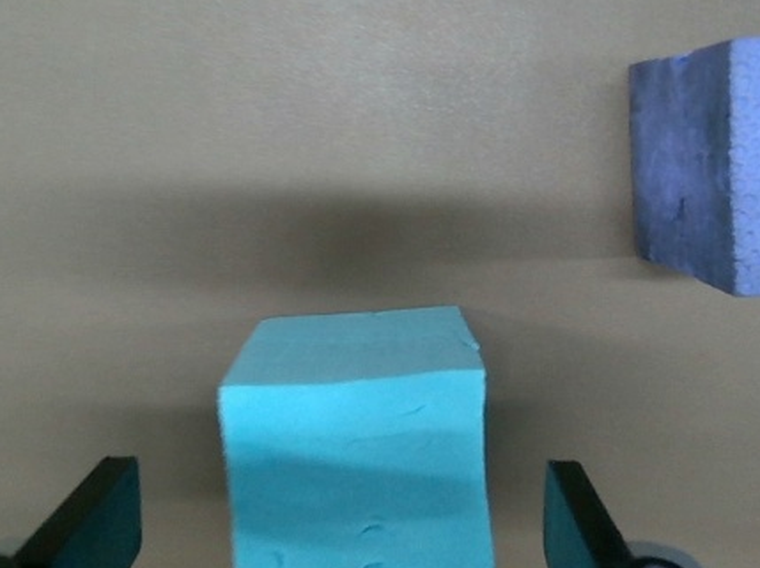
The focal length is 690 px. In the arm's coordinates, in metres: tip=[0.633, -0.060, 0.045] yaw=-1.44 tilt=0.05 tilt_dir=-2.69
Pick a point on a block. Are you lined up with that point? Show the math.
Block: at (353, 413)
Going straight down, the gripper lands at: (345, 475)
Error right in the picture: about 0.002 m
Error up in the picture: about 0.018 m
Picture right, in the arm's axes = (cos(yaw), sin(yaw)) = (cos(-1.44), sin(-1.44)) = (0.130, -0.991)
Picture up, in the arm's axes = (-sin(yaw), cos(yaw)) = (0.991, 0.130)
Move = error right * picture right + error up * picture up = 0.002 * (0.130, -0.991) + 0.018 * (0.991, 0.130) = (0.018, 0.000) m
Target = tip + move = (0.633, -0.060) + (0.018, 0.000) = (0.651, -0.060) m
Length of the move = sqrt(0.018^2 + 0.000^2) = 0.018 m
Lined up (within 0.02 m)? 0.018 < 0.02, so yes
